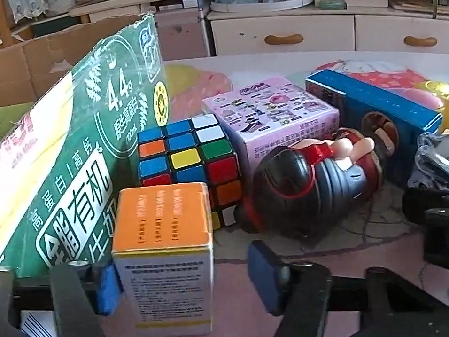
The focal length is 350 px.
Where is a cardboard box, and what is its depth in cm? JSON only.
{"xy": [162, 249], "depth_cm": 10.1}
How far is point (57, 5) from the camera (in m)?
1.47
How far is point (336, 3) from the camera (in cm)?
105.8
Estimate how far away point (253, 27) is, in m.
1.16
